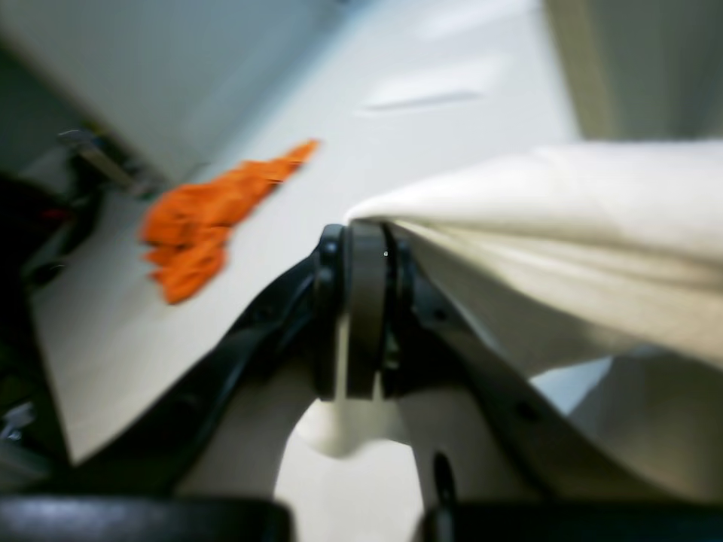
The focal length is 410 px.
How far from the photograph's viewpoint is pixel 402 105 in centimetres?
63.5

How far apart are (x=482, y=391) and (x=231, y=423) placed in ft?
0.13

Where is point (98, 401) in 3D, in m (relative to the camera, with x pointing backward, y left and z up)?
(-0.599, 0.388, -0.193)

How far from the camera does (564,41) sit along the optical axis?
0.23 metres

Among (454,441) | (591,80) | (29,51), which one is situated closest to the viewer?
(454,441)

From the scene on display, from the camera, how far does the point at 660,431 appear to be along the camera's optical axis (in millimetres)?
218

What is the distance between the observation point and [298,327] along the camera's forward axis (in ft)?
0.28

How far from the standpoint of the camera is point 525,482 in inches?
2.08

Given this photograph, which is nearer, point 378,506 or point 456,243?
point 456,243

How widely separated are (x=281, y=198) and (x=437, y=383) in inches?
24.88

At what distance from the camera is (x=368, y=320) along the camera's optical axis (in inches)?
3.78

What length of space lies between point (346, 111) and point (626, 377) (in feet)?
2.13

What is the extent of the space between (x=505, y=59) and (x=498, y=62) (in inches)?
0.40

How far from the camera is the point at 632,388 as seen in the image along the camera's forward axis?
0.780 feet

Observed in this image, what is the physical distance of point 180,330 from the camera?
593 mm

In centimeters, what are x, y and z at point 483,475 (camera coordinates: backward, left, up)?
(-6.3, -1.9, -3.2)

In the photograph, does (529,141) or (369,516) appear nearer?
(369,516)

